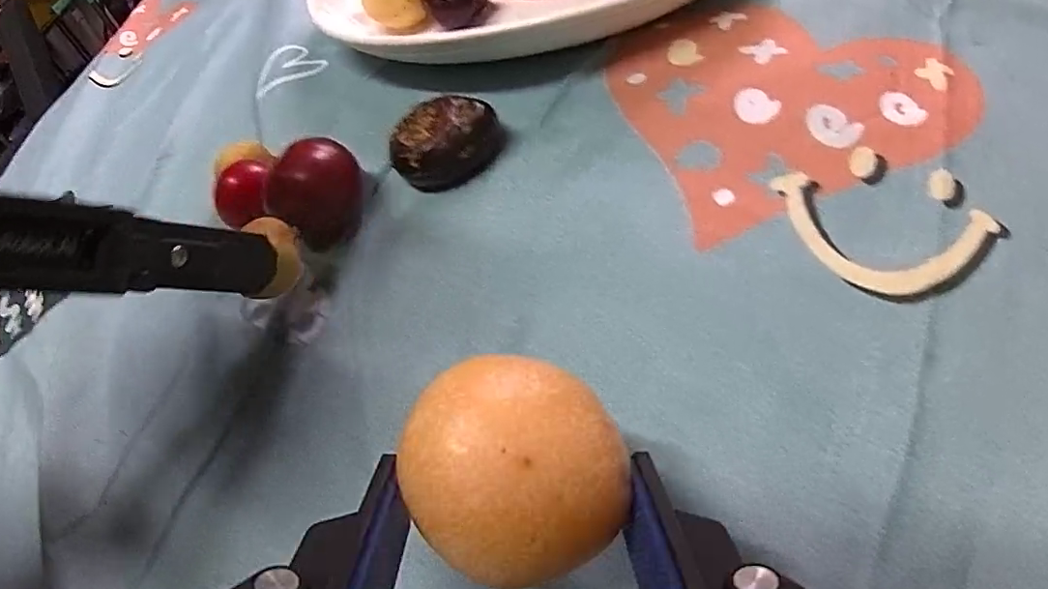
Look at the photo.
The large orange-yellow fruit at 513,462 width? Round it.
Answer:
4 cm.
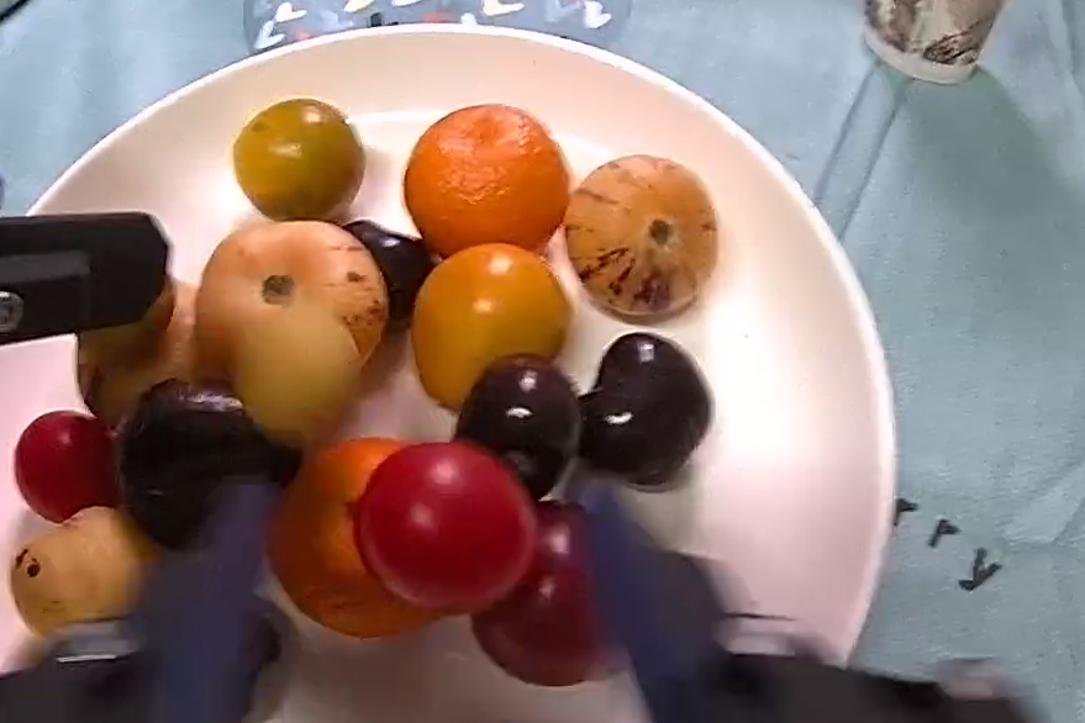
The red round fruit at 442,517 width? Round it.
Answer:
3 cm.
